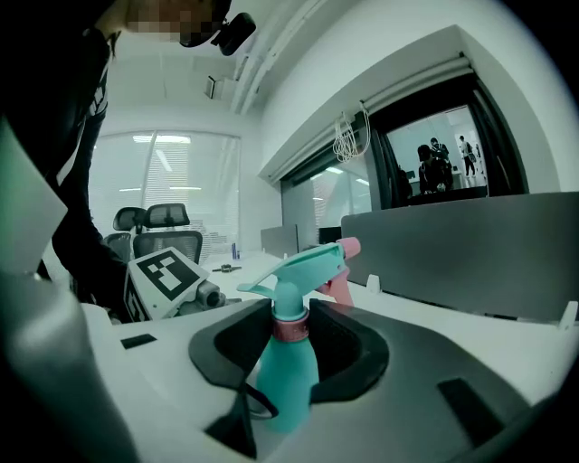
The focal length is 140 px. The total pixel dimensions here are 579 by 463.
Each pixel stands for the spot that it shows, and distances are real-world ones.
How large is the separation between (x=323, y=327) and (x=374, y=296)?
378 millimetres

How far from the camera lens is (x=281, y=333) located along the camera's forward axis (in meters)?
0.090

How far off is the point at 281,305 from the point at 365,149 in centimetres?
90.6

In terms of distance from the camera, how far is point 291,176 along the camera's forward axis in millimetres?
1782

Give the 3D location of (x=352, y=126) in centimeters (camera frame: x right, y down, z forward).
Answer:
(42.9, -74.0, 75.1)

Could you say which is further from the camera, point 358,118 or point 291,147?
point 291,147

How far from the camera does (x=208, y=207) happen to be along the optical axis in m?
1.499

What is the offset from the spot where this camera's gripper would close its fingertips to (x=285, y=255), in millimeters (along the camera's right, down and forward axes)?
(-25, 100, 835)

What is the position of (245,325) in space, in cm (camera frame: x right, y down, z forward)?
(-2.5, 5.2, 6.8)

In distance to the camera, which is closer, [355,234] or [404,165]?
[355,234]

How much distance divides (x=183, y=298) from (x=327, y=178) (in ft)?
4.945

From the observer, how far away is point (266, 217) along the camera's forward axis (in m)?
1.838

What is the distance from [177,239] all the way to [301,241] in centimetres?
138.3

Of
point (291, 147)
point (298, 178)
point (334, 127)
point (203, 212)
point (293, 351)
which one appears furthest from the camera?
point (298, 178)

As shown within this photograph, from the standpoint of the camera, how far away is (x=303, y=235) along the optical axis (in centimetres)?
178.3

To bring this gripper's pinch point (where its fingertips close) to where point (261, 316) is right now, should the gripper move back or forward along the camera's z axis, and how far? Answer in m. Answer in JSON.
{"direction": "back", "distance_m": 0.023}

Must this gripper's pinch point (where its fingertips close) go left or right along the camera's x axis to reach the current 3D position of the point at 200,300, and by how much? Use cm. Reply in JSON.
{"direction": "left", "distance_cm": 9.1}

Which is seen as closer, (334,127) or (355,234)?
(355,234)

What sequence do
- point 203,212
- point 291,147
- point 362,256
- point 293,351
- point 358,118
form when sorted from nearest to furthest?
1. point 293,351
2. point 362,256
3. point 358,118
4. point 291,147
5. point 203,212

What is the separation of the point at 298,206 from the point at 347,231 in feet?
4.659

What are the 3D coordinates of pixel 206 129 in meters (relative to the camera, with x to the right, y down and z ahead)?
(-1.104, -1.379, 1.390)

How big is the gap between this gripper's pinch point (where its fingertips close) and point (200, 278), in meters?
0.103

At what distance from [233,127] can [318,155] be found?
52.46 inches

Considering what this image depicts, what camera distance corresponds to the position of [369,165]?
704mm

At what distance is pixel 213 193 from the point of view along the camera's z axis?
1.521 meters

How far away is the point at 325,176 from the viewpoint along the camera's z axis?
1.391 m

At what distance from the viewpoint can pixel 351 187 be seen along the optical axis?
112.1 cm
